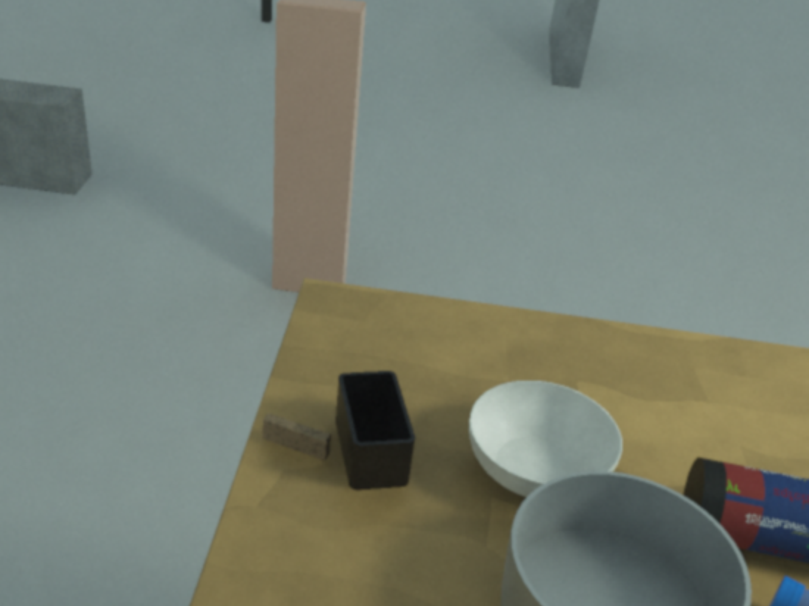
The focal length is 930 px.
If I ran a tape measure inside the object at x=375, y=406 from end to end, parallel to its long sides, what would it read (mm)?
around 75 millimeters
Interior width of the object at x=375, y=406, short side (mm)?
around 40 millimeters
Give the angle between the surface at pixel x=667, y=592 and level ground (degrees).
around 0°
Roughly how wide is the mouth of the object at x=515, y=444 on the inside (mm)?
around 112 millimeters
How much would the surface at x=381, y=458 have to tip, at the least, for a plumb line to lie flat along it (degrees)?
around 0°
